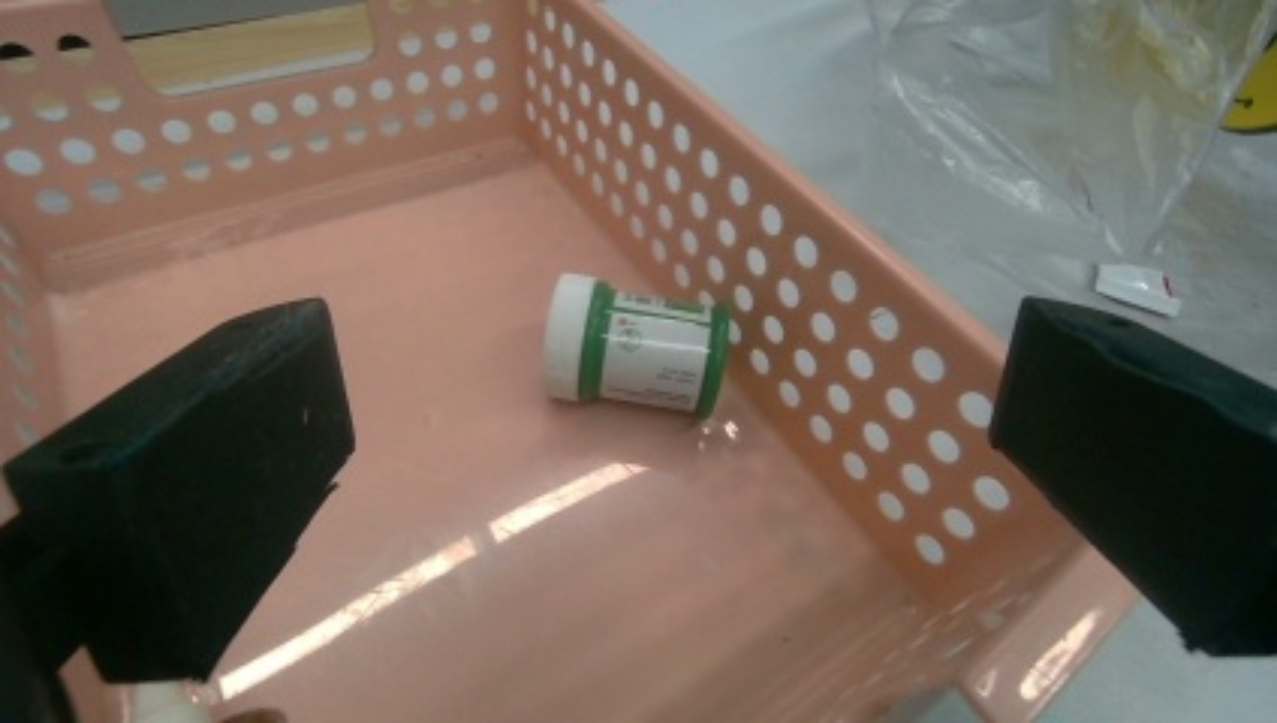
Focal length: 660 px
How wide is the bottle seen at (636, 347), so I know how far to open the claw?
~3.3 cm
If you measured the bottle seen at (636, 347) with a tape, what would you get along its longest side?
~5.5 cm
